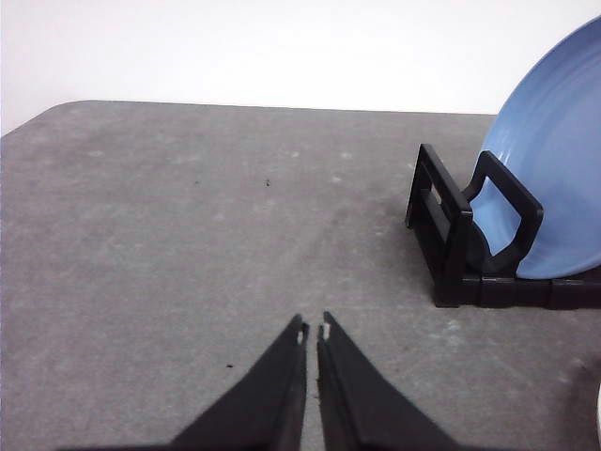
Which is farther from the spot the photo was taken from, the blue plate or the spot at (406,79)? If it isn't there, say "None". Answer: the spot at (406,79)
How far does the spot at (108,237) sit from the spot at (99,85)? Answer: Around 45.6 centimeters.
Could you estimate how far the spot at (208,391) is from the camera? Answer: It's 24.2 centimeters away.
